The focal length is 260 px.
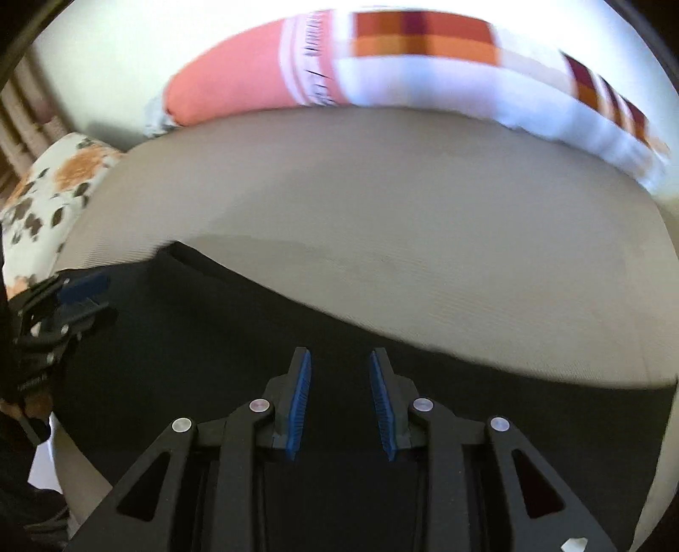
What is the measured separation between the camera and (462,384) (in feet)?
0.450

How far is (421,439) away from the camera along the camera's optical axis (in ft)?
0.220

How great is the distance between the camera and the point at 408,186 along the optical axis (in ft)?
0.703

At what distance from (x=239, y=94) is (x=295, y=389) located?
16.71 inches

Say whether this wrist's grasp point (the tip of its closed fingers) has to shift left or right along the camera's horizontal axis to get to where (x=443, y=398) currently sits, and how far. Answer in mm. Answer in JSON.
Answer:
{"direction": "right", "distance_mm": 60}

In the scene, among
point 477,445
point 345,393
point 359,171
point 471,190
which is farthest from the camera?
point 359,171

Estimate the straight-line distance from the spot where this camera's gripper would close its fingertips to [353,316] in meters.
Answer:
0.046

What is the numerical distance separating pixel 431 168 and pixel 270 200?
0.157m

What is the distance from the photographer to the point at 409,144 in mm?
243

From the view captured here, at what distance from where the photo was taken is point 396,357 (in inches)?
5.96

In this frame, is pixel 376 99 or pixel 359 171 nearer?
pixel 359 171

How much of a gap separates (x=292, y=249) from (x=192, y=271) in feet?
0.294

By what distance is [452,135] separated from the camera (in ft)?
0.795

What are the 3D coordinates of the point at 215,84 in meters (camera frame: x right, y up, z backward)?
(-0.198, 0.330, -0.293)

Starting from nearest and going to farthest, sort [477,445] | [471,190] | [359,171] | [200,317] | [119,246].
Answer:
[477,445], [200,317], [471,190], [359,171], [119,246]

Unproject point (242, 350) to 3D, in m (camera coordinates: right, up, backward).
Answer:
(-0.064, -0.041, -0.163)

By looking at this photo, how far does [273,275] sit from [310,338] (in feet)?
0.200

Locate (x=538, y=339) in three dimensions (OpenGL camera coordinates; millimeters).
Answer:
(137, -34, -138)

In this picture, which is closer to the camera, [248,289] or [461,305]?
[461,305]

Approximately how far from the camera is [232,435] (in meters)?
0.063

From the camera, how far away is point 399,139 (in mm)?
249

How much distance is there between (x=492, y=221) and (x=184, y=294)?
0.854 ft

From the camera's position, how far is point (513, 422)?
117 mm

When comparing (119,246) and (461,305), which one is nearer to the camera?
(461,305)

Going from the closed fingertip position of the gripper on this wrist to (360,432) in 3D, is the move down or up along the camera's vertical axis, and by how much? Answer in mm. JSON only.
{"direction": "down", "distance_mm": 44}

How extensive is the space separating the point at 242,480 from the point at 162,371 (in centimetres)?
15.9

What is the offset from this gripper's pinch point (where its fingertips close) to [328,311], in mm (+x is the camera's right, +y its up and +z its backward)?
(-7, 21, -45)
